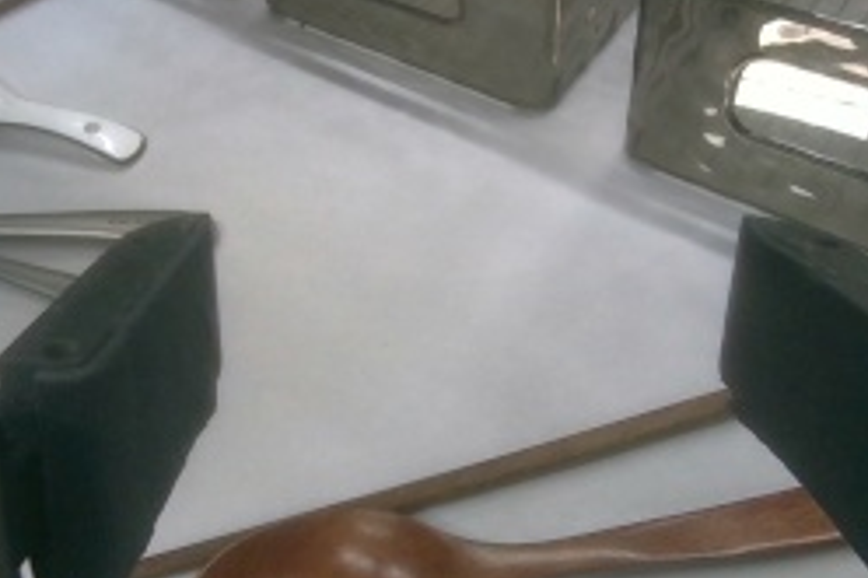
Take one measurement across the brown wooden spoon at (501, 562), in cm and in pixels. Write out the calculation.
True size ≈ 14.6 cm
Edge pixels: (199, 577), (810, 548)
Size in the image = sqrt((810 - 199)^2 + (577 - 548)^2) = 612 px
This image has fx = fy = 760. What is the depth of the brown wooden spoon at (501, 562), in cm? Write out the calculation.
Depth = focal length * true size / size in the image = 760 * 14.6 / 612 = 18.1 cm
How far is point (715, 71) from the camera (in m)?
0.223
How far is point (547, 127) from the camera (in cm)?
28.6
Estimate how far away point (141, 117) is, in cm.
32.1
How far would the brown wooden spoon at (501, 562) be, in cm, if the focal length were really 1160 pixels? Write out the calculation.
Depth = focal length * true size / size in the image = 1160 * 14.6 / 612 = 27.7 cm
